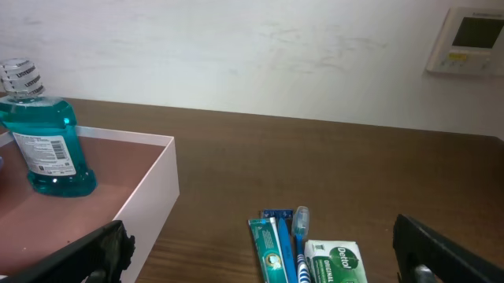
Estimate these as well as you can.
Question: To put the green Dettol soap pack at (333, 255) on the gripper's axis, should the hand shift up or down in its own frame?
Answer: down

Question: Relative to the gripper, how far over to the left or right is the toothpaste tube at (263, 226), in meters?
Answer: right: 0.015 m

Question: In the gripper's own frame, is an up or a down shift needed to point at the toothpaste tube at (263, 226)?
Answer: down

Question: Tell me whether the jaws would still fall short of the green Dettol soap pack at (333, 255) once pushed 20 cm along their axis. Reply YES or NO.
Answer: NO

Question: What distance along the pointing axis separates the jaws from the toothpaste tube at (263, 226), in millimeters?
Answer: 163 mm

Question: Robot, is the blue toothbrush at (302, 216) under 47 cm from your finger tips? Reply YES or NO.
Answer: YES

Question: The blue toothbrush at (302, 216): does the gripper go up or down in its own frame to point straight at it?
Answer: down

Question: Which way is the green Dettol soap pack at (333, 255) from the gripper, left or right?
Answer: right

